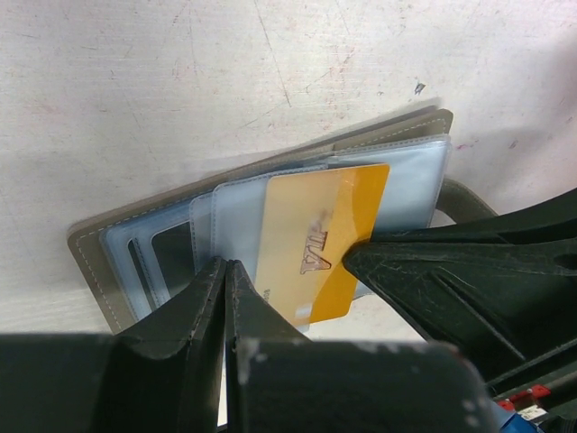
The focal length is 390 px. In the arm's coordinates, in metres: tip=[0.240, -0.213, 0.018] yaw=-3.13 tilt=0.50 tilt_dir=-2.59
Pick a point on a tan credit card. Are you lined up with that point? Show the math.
Tan credit card: at (321, 203)
Where the gripper would land: (212, 245)
Offset right in the image ≈ 0.042 m
Offset up in the image ≈ 0.017 m
Image right, in the arm's axes = (cos(yaw), sin(yaw)) = (cos(-3.13), sin(-3.13)) = (-1.000, -0.012)
Image up, in the arm's axes = (-sin(yaw), cos(yaw)) = (0.012, -1.000)
Move = offset right · image right + offset up · image up = 0.042 · (-1.000, -0.012) + 0.017 · (0.012, -1.000) = (-0.042, -0.018) m
New position = tip + move = (0.240, -0.213) + (-0.042, -0.018) = (0.198, -0.231) m
Distance to move = √((-0.042)² + (-0.018)²) = 0.046 m
Lined up (within 0.02 m)? 0.046 ≥ 0.02, so no
